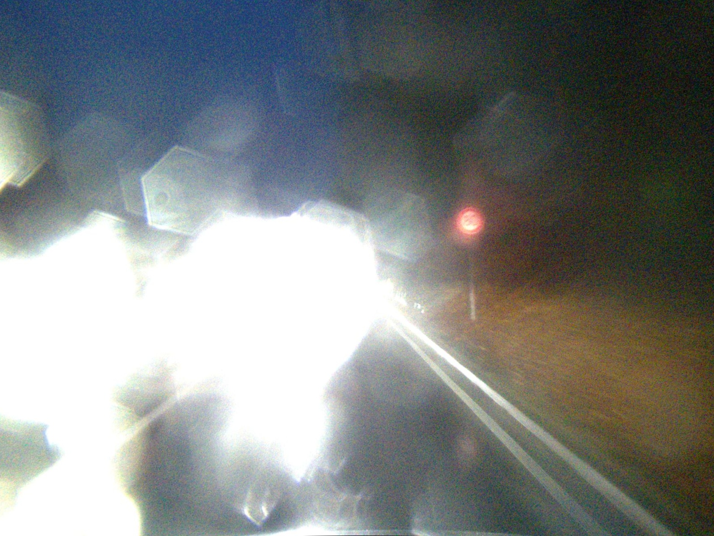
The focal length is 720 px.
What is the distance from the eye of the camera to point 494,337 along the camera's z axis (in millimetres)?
14147

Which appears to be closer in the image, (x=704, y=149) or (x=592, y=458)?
(x=592, y=458)

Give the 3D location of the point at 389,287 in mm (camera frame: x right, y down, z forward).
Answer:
(1553, 909, 34712)

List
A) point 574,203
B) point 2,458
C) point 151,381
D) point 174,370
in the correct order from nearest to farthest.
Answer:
point 2,458, point 151,381, point 174,370, point 574,203

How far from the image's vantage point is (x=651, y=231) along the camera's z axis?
1316 cm

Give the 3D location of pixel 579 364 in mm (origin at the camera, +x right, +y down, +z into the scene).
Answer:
(2912, 1203, 9440)

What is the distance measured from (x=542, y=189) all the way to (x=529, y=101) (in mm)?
3036

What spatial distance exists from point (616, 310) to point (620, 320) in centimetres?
67

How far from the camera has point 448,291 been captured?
21567 millimetres

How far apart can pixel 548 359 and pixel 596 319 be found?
4.08 feet

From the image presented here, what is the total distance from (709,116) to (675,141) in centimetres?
264

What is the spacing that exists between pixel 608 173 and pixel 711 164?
11.9 ft

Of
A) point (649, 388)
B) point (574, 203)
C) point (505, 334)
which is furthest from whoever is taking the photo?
point (574, 203)

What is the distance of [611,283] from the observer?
12.1 m

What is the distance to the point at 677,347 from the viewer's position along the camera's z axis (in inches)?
319

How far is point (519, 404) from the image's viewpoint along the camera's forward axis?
787cm

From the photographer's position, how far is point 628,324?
9951 mm

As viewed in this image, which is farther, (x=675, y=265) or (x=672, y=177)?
(x=672, y=177)

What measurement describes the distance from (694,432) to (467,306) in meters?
13.5

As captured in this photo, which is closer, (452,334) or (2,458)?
(2,458)

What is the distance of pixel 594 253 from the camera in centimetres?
1512

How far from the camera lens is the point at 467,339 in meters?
14.3

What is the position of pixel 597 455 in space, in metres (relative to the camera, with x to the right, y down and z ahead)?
(1.93, 1.44, 5.79)
